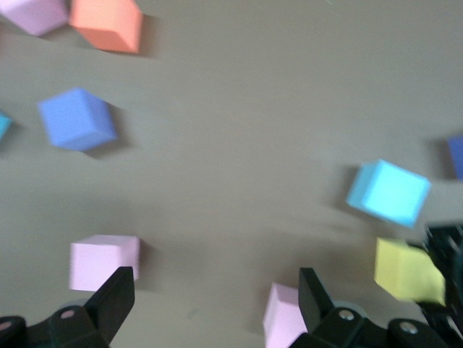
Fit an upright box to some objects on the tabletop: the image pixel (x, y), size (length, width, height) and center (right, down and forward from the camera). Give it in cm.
1. blue cube: [383, 190]; [6.8, 6.4, 6.2]; [19.5, 2.5, 35.6] cm
2. blue cube: [75, 119]; [6.9, 6.8, 6.0]; [-20.7, -7.0, 39.0] cm

